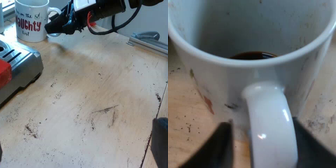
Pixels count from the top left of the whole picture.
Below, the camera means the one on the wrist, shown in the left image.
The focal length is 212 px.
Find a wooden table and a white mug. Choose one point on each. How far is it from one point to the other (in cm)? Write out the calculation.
Wooden table: pixel (96, 91), depth: about 45.0 cm
White mug: pixel (30, 21), depth: about 50.2 cm
Difference across the image: about 22.1 cm
Depth difference = 50.2 - 45.0 = 5.2 cm
Distance = sqrt(difference across the image^2 + depth difference^2) = sqrt(22.1^2 + 5.2^2) = 22.7 cm
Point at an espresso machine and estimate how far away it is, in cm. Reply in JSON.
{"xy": [15, 61], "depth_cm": 38.6}
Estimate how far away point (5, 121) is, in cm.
36.1
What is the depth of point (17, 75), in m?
0.374
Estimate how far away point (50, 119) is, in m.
0.377
